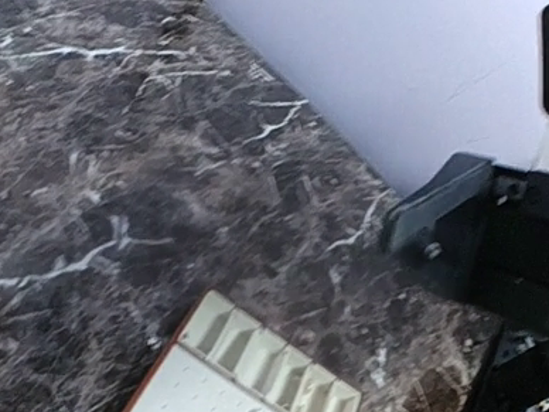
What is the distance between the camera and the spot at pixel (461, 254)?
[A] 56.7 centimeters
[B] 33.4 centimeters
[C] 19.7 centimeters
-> [C]
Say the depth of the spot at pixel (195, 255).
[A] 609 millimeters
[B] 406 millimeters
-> [B]
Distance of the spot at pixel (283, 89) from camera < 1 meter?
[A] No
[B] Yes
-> [B]
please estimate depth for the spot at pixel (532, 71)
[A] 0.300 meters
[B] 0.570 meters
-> [B]
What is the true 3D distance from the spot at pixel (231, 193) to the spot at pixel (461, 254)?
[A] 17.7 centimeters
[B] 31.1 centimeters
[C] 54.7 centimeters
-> [B]
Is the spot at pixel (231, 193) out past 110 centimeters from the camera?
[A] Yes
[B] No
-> [B]
